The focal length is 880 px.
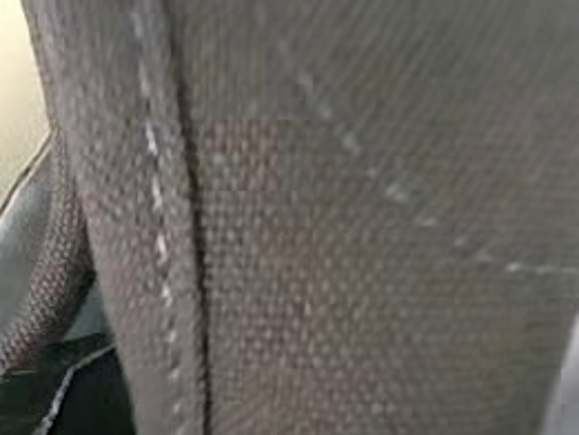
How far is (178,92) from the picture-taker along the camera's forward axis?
0.229 ft

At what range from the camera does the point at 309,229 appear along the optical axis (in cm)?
7.0

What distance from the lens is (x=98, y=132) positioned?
0.071 meters

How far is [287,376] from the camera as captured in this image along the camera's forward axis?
7.2cm

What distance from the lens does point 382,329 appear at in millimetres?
70

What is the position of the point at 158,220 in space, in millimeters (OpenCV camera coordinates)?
(-10, 0, 71)

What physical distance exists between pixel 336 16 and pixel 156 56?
0.014 m

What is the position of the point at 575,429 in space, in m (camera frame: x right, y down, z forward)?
(0.024, 0.017, 0.070)

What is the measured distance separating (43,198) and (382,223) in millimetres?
43

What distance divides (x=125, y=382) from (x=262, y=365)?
0.018 m

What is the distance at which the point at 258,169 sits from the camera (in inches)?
2.76

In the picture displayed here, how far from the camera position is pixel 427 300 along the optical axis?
69 mm

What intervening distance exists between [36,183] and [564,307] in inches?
2.30

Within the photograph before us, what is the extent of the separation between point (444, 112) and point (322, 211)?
0.012 metres

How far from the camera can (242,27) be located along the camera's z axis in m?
0.070

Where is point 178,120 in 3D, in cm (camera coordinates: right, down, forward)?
(-0.8, -0.7, 7.0)

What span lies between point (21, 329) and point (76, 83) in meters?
0.032

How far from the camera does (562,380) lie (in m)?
0.069
